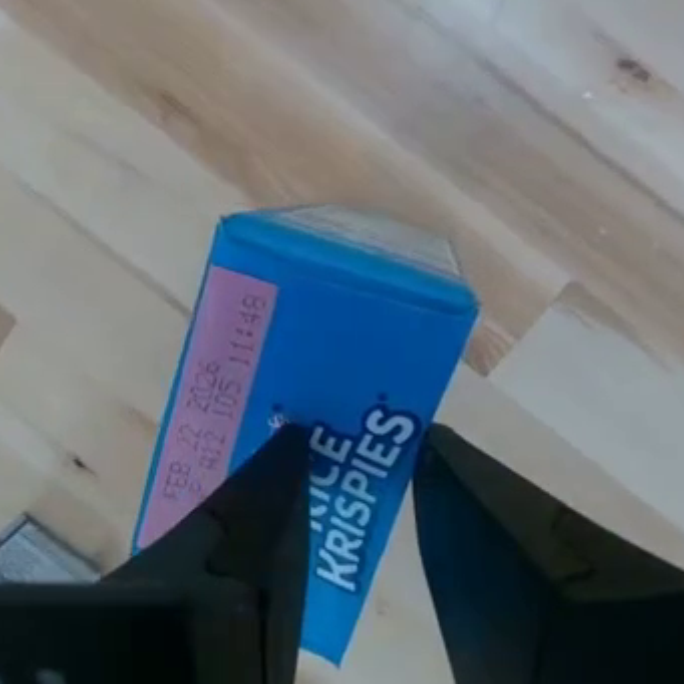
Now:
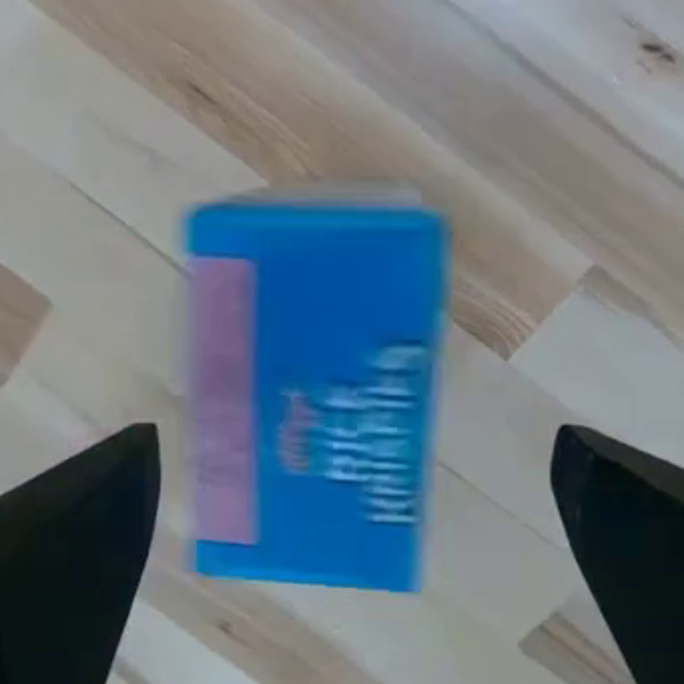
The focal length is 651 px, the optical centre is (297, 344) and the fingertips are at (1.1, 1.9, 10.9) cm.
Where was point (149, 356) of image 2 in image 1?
[118, 377]
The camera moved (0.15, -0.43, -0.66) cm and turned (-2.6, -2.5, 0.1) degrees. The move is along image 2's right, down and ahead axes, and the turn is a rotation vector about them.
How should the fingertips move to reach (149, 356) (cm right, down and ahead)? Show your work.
In image 1: (118, 377)
Lens distortion: small
Corrected for the turn = (118, 377) rotated by (2.6, 2.5, -0.1) degrees = (148, 348)
Shift in y = 348 - 356 = -8 px, too small to triangulate
Depth by eye ~ 24.8 cm
Right of the camera = (x - centre x) * depth / focal length = (149 - 297) * 24.8 / 651 = -5.6 cm
Down from the camera = (y - centre y) * depth / focal length = (356 - 344) * 24.8 / 651 = 0.5 cm
Offset = (right, down, depth) - fingertips = (-5.6, 0.5, 24.8) - (1.1, 1.9, 10.9) = (-6.7, -1.4, 13.9) cm
Between the fingers? no
